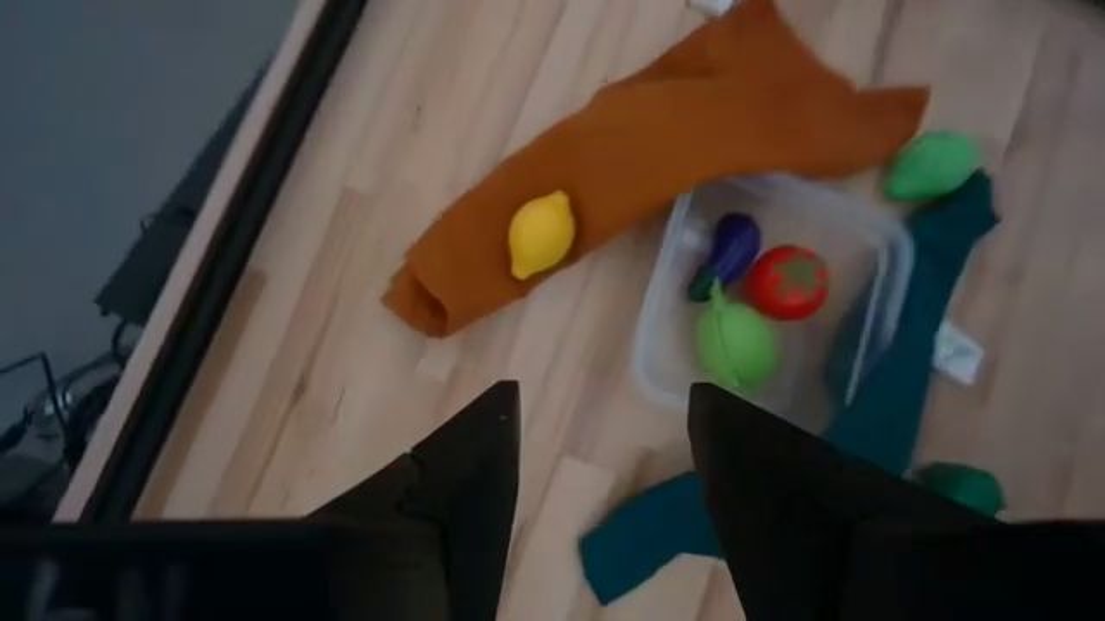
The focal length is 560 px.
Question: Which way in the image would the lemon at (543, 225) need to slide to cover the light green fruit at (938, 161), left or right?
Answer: right

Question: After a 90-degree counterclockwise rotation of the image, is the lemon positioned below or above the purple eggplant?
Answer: below

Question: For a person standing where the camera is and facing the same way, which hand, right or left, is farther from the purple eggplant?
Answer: left

